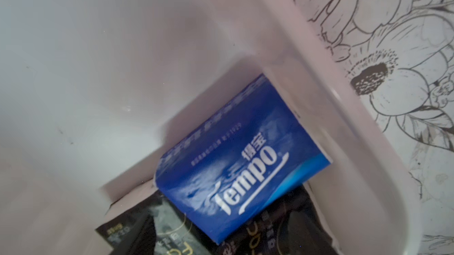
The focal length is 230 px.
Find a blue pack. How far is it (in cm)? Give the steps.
Pixel: (250, 154)
Edge pixels: (177, 207), (296, 118)
Size in pixels = sqrt((296 - 177)**2 + (207 - 118)**2) = 149 px
True size ~ 7.1 cm
Distance from the camera = focal length * true size / size in pixels = 230 * 7.1 / 149 = 11.0 cm
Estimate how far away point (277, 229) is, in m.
0.112
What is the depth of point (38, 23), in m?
0.113
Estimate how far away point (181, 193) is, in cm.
11.2
